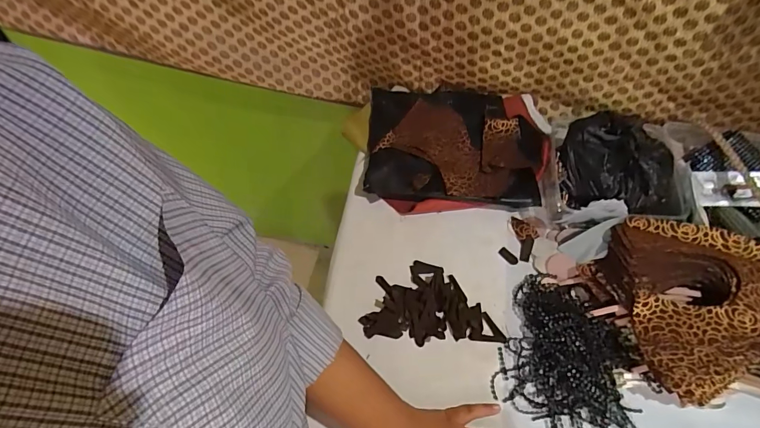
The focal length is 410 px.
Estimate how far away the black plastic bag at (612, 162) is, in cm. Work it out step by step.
Endpoints: (558, 162), (674, 162)
Real size ≈ 15.1 cm
Size in the image = 674 − 558 = 116 px
Distance from the camera = focal length × real size / size in the image = 410 × 15.1 / 116 = 53.4 cm
